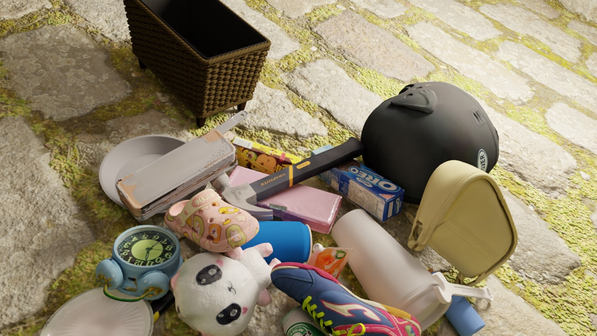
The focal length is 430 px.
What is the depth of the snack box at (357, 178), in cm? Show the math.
Edge pixels: (310, 154), (400, 210)
True size parallel to the image plane ≈ 22.0 cm
Size in pixels = √((400 − 310)² + (210 − 154)²) = 106 px
Depth = focal length × true size ÷ size in pixels = 430 × 22.0 ÷ 106 = 89.2 cm
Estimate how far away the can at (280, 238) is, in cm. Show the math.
Edge pixels: (240, 247), (311, 247)
True size parallel to the image plane ≈ 12.7 cm
Size in pixels = 311 − 240 = 71 px
Depth = focal length × true size ÷ size in pixels = 430 × 12.7 ÷ 71 = 76.9 cm
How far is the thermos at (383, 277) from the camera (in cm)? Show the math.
Edge pixels: (335, 222), (439, 318)
True size parallel to the image plane ≈ 25.2 cm
Size in pixels = √((439 − 335)² + (318 − 222)²) = 142 px
Depth = focal length × true size ÷ size in pixels = 430 × 25.2 ÷ 142 = 76.3 cm
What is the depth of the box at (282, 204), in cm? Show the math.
Edge pixels: (229, 182), (337, 215)
True size parallel to the image plane ≈ 22.3 cm
Size in pixels = √((337 − 229)² + (215 − 182)²) = 113 px
Depth = focal length × true size ÷ size in pixels = 430 × 22.3 ÷ 113 = 84.9 cm
